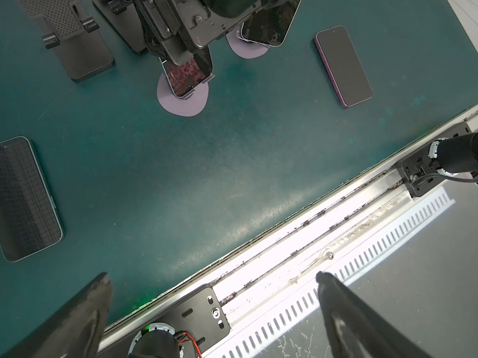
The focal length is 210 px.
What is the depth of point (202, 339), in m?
0.294
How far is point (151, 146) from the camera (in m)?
0.328
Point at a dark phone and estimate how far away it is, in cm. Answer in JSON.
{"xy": [13, 198], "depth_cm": 28.0}
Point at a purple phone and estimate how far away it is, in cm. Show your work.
Location: (343, 66)
Edges: (327, 29), (359, 103)
Size in the image = sqrt((359 - 327)**2 + (103 - 29)**2) = 81 px
Real size ~ 14.7 cm
Depth = focal length * real size / size in the image = 210 * 14.7 / 81 = 38.1 cm
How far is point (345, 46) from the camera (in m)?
0.408
